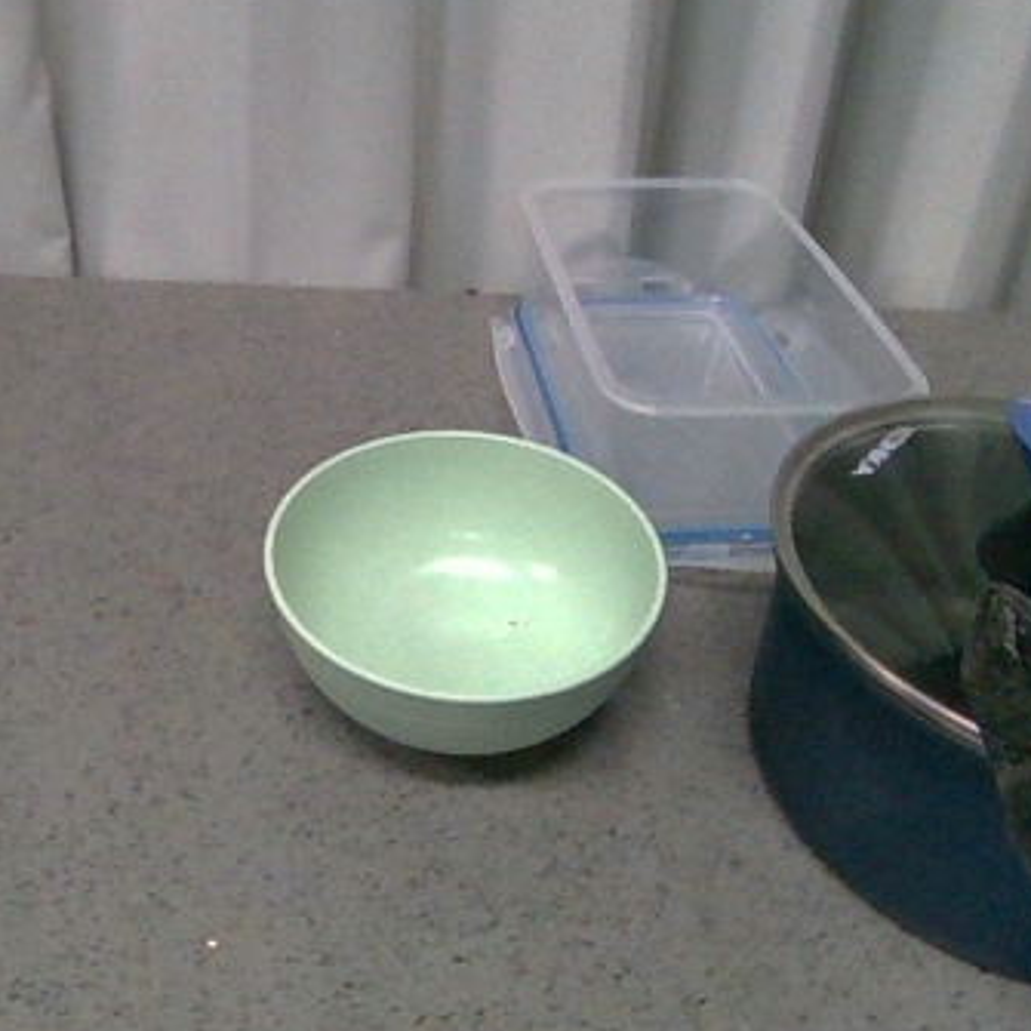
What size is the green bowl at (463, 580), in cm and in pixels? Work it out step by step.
Actual span ≈ 13.1 cm
Opposite edges: (272, 592), (663, 592)
Span in pixels = 663 - 272 = 391 px
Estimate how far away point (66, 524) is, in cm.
52.1
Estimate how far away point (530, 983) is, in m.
0.34
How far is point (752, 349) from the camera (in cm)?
63.4
